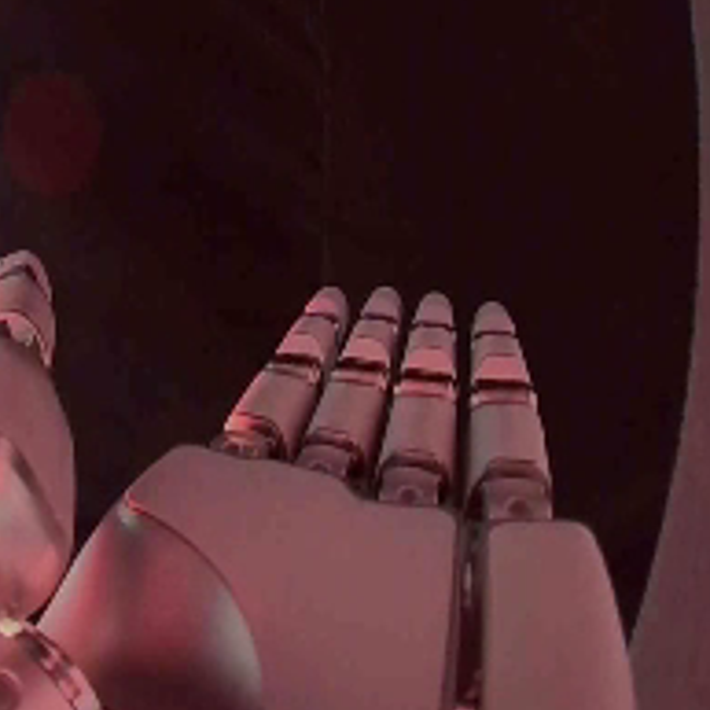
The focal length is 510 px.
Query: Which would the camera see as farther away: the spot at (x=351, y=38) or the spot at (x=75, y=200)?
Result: the spot at (x=75, y=200)
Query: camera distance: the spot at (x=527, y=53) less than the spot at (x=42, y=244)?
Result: yep
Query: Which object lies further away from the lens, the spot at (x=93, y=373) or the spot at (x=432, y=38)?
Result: the spot at (x=93, y=373)
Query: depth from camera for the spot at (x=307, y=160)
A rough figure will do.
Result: roughly 595 mm
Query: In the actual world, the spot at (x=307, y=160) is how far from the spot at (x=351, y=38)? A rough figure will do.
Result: roughly 131 mm
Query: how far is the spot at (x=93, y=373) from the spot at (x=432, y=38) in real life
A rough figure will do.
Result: roughly 577 mm
